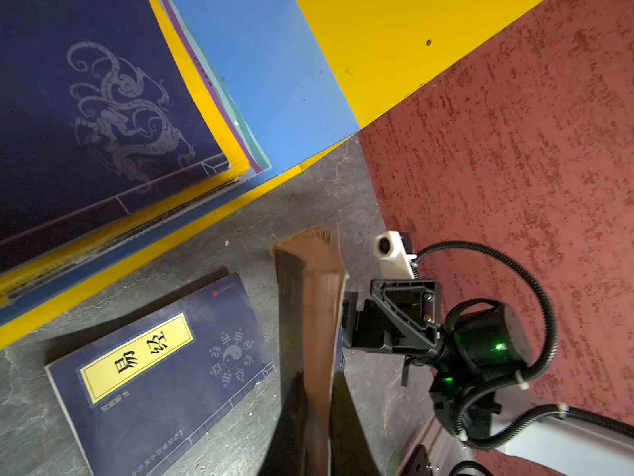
**Question:** Say which is nearer to the lens: the point at (93, 281) or the point at (207, 362).
**Answer:** The closer one is the point at (93, 281).

**Question:** Let me know the depth of the point at (168, 156). Give it in centimeters.
**Answer:** It's roughly 14.6 centimetres from the lens.

**Question:** Does the camera see the point at (211, 451) from a shorter distance than the point at (549, 287)?
**Answer:** yes

**Question:** What's the camera's distance to the point at (291, 148) in centimeters?
**Answer:** Close to 28.9 centimetres.

**Question:** Please give distance of the point at (211, 451) from the point at (549, 287). Give it in centimeters.
**Answer:** Estimated: 65.9 centimetres.

**Question:** Find the depth of the point at (490, 459). Give it in centimeters.
**Answer:** It's roughly 65.7 centimetres from the lens.

